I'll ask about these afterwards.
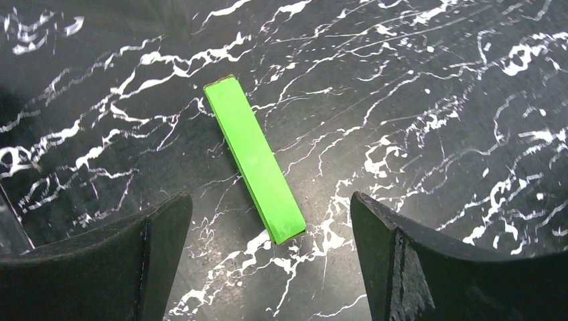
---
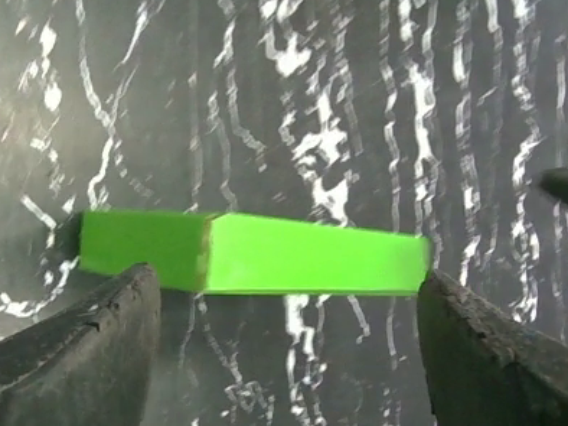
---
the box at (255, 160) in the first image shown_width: 3 centimetres.
